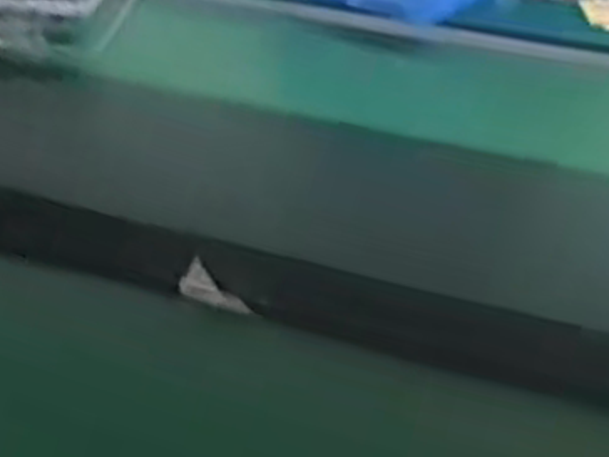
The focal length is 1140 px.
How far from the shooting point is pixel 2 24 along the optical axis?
2.318 ft

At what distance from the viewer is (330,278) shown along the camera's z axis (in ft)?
2.21

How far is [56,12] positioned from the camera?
2.354 feet

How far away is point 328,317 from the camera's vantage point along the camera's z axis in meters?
0.68

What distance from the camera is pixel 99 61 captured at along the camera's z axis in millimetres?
737

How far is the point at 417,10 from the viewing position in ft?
2.60

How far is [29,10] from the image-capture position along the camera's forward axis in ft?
2.35

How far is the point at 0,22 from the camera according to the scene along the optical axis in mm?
707

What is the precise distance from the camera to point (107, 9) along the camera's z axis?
746mm
